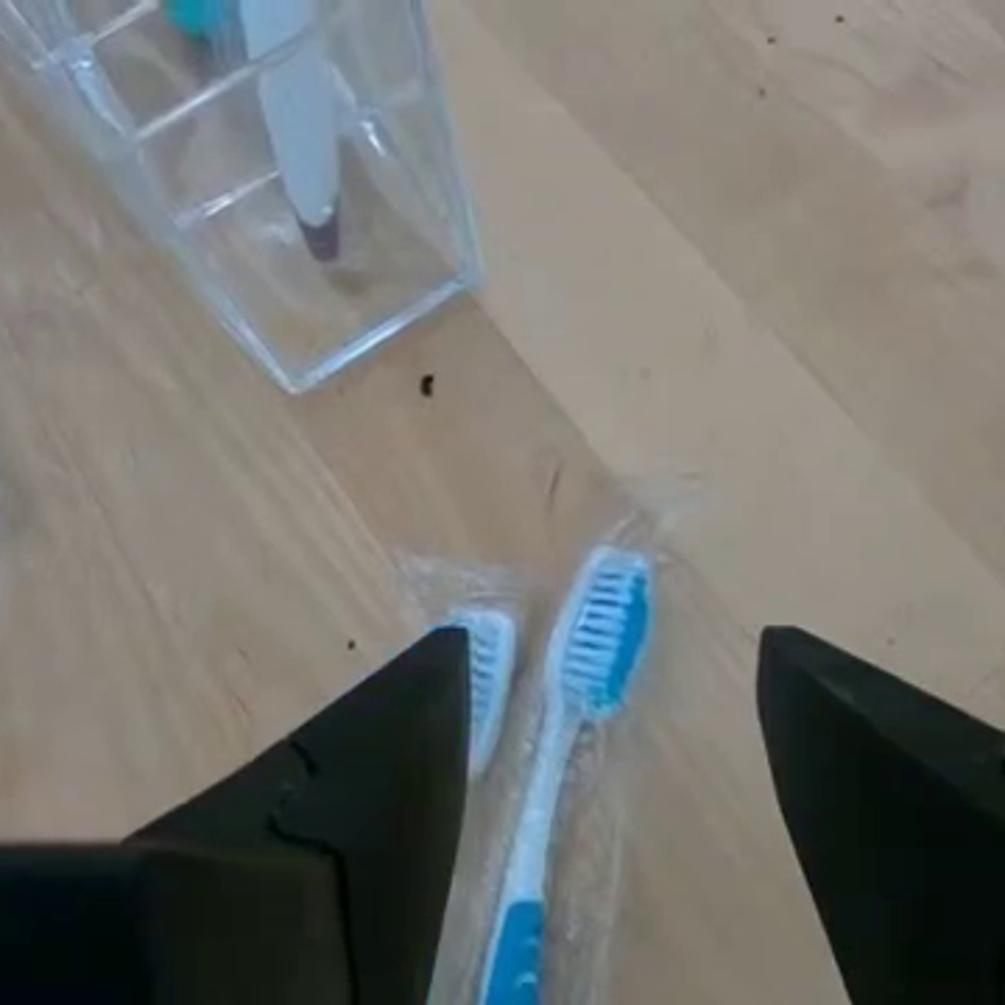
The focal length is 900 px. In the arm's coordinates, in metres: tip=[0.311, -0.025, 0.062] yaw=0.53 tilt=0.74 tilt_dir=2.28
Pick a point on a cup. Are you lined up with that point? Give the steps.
Cup: pixel (300, 196)
Spot straight below the gripper: (637, 728)
Gap right in the picture ~ -0.066 m
Gap up in the picture ~ 0.109 m
Picture right, in the arm's axes = (cos(yaw), sin(yaw)) = (cos(0.53), sin(0.53)) = (0.863, 0.506)
Picture up, in the arm's axes = (-sin(yaw), cos(yaw)) = (-0.506, 0.863)
Move = gap right * picture right + gap up * picture up = -0.066 * (0.863, 0.506) + 0.109 * (-0.506, 0.863) = (-0.112, 0.061) m
Target = tip + move = (0.311, -0.025) + (-0.112, 0.061) = (0.199, 0.036) m
Distance to move = sqrt((-0.112)**2 + 0.061**2) = 0.128 m
Lined up (within 0.02 m)? 0.128 >= 0.02, so no
